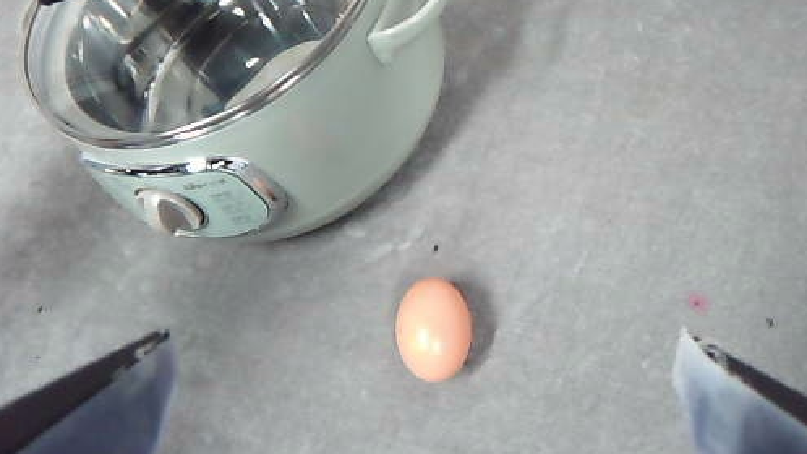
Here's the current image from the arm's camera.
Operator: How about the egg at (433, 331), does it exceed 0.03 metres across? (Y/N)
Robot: Y
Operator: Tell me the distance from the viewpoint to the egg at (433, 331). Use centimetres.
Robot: 39.4 centimetres
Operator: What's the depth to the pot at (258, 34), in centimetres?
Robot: 53.0 centimetres
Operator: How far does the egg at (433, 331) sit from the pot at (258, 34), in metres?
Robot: 0.268 metres
